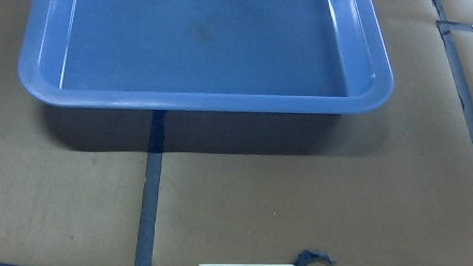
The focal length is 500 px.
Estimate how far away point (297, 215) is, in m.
0.33
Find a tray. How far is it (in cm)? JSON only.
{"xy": [211, 98], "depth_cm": 33.5}
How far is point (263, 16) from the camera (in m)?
0.43
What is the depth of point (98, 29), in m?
0.41
